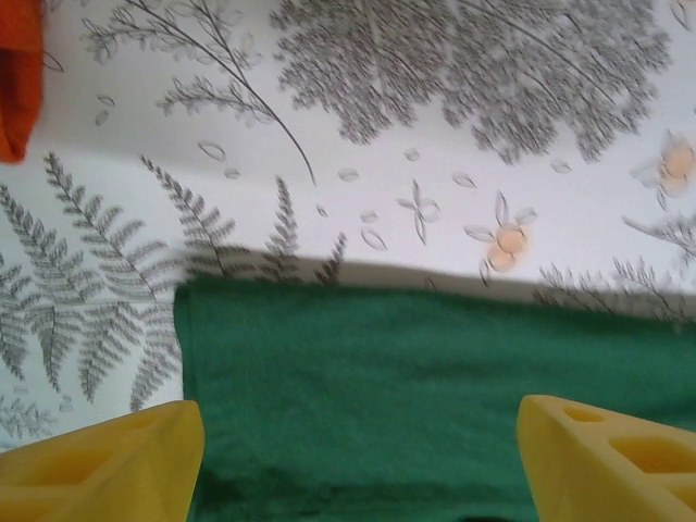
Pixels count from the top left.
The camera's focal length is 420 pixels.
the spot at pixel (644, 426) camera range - 2.9 in.
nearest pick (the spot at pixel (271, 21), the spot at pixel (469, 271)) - The spot at pixel (271, 21).
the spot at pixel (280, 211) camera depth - 5.6 in.
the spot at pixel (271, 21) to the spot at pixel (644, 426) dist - 5.3 in.
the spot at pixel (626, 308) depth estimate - 6.3 in.
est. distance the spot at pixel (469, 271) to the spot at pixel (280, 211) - 2.8 in.
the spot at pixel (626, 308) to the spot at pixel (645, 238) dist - 1.1 in.
